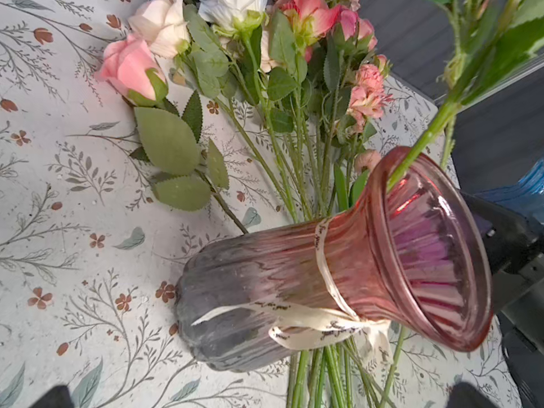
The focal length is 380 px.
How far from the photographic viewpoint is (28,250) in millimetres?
264

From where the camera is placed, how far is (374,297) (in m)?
0.18

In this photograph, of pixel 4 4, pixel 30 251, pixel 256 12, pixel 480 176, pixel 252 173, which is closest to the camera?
pixel 30 251

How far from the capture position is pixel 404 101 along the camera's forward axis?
77.3 centimetres

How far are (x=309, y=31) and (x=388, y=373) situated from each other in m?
0.40

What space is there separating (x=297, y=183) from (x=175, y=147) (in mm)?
168

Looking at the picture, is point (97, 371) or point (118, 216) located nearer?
point (97, 371)

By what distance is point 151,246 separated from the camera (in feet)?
1.06

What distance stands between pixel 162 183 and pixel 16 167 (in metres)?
0.11

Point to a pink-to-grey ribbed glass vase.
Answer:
(303, 283)

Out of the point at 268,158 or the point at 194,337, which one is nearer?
the point at 194,337

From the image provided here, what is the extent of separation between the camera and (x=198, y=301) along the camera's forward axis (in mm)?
278

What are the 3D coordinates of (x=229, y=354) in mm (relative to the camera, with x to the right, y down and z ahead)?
(-31, 100, 275)

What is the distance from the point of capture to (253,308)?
0.24 metres

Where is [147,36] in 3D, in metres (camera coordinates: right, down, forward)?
(-0.122, -0.153, 0.359)

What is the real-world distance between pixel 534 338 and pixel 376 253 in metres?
0.22

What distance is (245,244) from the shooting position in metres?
0.26

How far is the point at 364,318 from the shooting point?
0.21 metres
